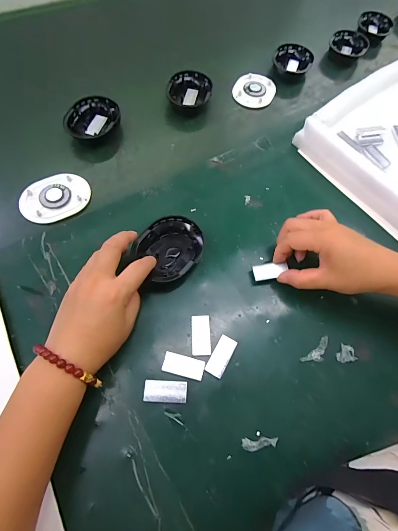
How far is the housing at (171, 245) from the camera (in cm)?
35.6
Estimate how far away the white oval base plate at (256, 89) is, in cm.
52.5
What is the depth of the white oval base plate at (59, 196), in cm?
39.4
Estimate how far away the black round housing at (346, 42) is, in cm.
59.4
